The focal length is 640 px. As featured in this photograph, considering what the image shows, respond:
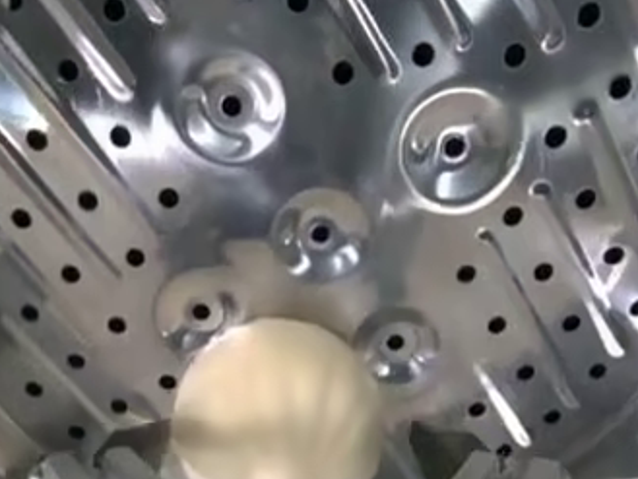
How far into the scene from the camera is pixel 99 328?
0.223 meters

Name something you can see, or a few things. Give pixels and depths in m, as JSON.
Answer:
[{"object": "perforated tray", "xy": [448, 220], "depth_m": 0.218}, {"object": "bun", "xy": [274, 412], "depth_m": 0.226}]

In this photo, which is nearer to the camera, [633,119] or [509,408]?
[633,119]

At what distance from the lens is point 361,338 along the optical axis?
0.763 ft

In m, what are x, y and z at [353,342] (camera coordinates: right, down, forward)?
(0.012, 0.038, 0.232)

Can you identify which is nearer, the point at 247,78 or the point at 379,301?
the point at 247,78

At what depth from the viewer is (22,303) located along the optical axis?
216 millimetres

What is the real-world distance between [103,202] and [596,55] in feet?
0.528

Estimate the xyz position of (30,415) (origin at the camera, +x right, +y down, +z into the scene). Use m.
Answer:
(-0.110, 0.067, 0.228)

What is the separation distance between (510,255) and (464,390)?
56 millimetres

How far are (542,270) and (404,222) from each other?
0.055m

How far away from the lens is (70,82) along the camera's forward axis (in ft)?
0.631

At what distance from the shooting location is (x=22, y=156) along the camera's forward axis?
19.8 cm

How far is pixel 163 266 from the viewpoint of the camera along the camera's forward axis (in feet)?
0.710

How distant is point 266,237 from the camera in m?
0.216

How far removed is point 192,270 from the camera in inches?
8.58

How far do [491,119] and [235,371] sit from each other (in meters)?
0.121

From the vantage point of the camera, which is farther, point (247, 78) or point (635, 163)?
point (635, 163)
